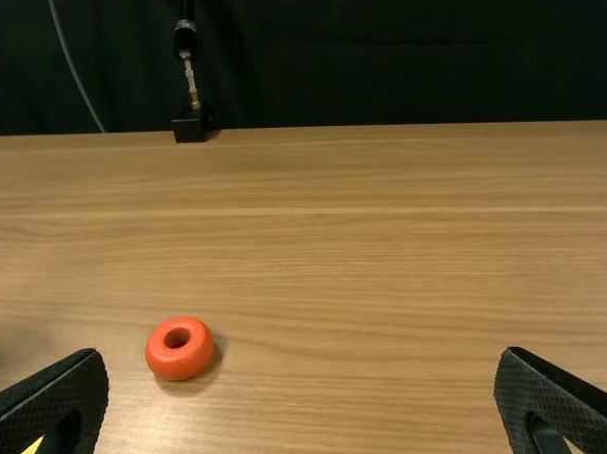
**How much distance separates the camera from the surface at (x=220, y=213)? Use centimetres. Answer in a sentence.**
Seen from the camera, the surface at (x=220, y=213) lies at a depth of 42.5 centimetres.

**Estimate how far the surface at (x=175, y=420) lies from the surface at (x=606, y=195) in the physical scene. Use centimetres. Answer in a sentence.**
A straight line from the surface at (x=606, y=195) to the surface at (x=175, y=420) would be 45.1 centimetres long.

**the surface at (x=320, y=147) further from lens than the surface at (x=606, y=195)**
yes

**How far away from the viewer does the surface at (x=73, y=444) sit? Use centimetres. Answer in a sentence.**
Along the camera's viewing axis, the surface at (x=73, y=444) is 8.3 centimetres out.

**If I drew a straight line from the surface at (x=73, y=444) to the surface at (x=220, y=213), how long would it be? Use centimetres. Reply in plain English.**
Straight-line distance, the surface at (x=73, y=444) to the surface at (x=220, y=213): 35.0 centimetres.

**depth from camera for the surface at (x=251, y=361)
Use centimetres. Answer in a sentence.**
The estimated depth of the surface at (x=251, y=361) from the camera is 27.2 centimetres.

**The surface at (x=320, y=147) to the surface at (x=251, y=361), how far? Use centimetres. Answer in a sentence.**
The Euclidean distance from the surface at (x=320, y=147) to the surface at (x=251, y=361) measures 34.7 centimetres.

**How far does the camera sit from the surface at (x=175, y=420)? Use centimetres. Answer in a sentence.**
The photo places the surface at (x=175, y=420) at a depth of 24.1 centimetres.

